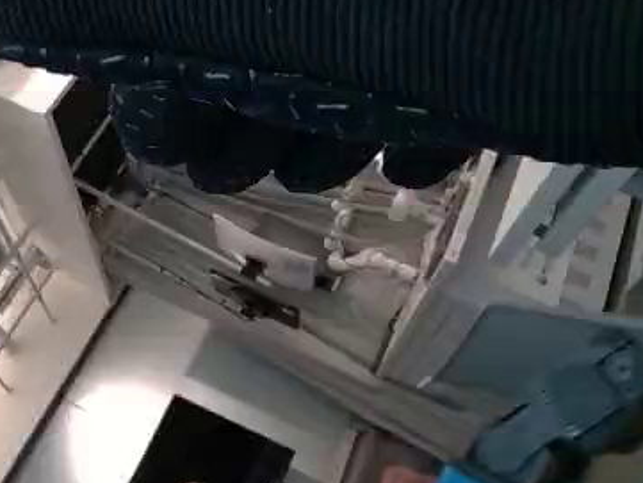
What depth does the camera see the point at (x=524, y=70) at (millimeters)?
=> Roughly 69 millimeters from the viewpoint.
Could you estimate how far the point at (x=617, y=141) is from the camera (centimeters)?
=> 7.1 centimeters or so.
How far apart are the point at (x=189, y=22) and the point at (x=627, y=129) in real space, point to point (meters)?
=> Best guess: 0.044 meters.
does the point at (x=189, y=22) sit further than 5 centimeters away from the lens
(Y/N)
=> Y
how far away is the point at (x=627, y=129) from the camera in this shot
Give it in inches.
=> 2.8 inches, roughly.
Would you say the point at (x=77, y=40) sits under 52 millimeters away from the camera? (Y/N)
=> N
